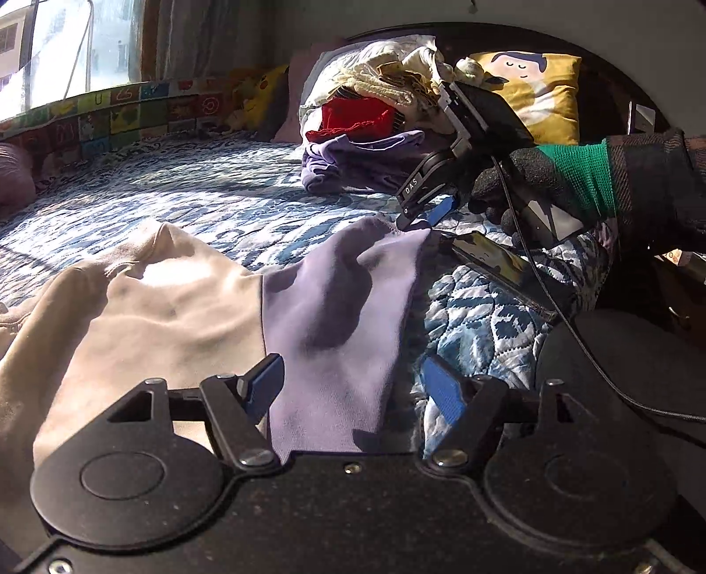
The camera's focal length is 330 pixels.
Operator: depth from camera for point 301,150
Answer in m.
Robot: About 1.046 metres from the camera.
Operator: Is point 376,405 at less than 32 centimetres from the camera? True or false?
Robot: true
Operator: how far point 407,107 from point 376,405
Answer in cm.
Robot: Estimated: 73.9 centimetres.
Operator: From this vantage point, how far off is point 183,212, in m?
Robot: Its depth is about 0.486 metres.
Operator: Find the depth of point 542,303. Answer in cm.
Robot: It's roughly 28.3 centimetres from the lens.
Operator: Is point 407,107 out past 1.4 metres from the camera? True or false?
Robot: false
